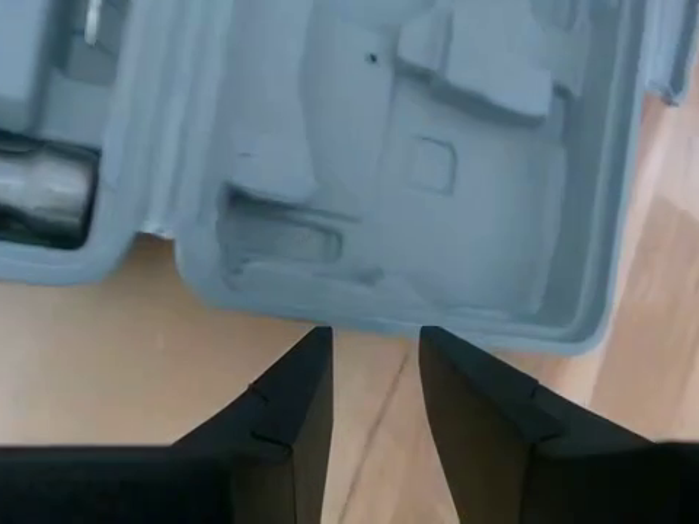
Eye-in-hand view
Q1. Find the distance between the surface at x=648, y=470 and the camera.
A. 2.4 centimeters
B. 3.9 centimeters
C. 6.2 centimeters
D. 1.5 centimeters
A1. B.

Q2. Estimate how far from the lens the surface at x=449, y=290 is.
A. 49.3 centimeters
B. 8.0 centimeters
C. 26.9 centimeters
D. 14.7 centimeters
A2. D.

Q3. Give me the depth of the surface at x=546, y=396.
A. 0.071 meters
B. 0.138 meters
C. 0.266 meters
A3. A.

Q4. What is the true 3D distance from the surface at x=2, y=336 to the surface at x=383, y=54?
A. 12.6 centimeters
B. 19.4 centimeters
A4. A.

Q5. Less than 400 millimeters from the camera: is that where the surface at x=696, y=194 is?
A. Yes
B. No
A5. A.

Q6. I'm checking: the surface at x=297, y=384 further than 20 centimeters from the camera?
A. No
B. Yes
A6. A.

